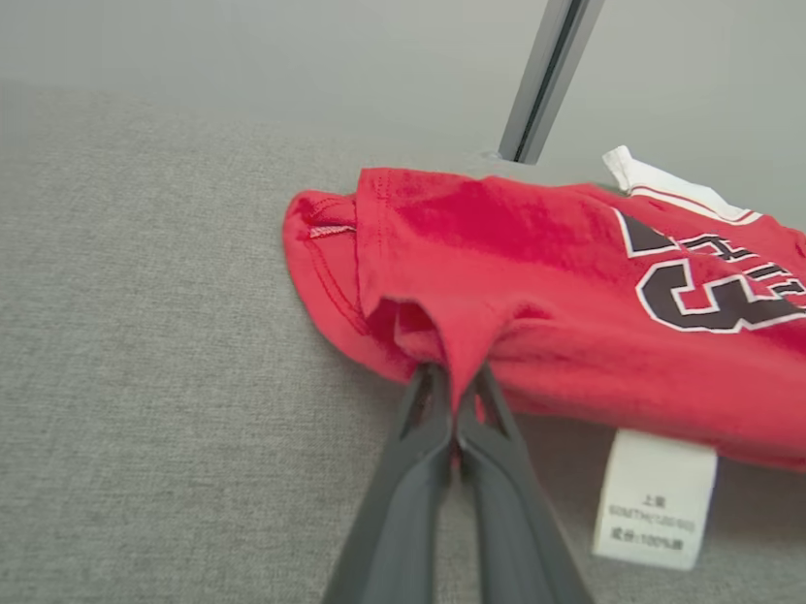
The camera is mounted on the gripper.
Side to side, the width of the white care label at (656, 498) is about 1.1 inches.
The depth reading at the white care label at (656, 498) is 4.6 inches.
